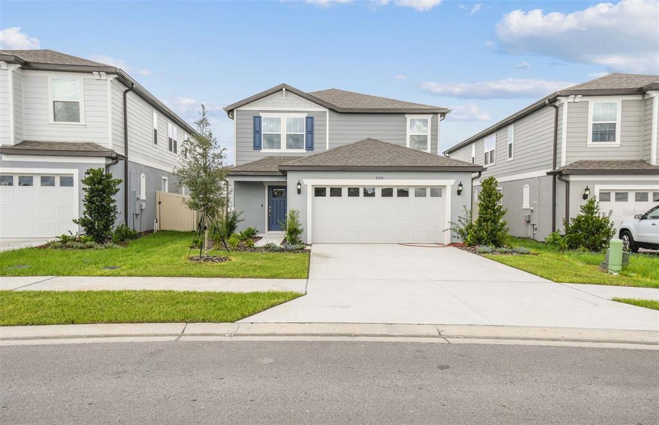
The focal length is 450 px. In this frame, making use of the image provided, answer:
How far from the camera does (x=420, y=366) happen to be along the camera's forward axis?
495 cm

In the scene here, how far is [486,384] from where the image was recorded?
14.7 ft

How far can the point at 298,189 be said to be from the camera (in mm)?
16672

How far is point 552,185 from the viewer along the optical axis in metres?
17.7

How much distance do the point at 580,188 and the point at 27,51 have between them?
21.9 m

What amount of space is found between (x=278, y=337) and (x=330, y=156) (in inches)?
473

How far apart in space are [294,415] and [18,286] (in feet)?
23.5

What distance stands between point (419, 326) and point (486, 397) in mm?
2179

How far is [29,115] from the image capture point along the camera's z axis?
16.4 m

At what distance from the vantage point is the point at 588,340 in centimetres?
598

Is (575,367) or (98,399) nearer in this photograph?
(98,399)

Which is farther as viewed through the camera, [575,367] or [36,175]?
[36,175]

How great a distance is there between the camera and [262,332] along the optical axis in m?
6.05

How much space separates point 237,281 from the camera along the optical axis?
9117 mm

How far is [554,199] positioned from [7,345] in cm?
1774

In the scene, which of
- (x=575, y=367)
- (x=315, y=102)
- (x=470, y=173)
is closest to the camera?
(x=575, y=367)

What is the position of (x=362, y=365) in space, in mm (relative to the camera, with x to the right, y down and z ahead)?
(367, 1697, 4938)

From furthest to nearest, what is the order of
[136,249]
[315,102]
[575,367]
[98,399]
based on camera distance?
1. [315,102]
2. [136,249]
3. [575,367]
4. [98,399]

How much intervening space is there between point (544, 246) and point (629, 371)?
517 inches

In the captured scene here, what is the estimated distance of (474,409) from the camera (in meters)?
3.93

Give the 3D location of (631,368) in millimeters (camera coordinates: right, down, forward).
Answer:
(3378, 1748, 4980)

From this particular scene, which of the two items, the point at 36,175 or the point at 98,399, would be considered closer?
the point at 98,399

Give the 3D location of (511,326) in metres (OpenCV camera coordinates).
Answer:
(2.60, 1.63, 6.36)
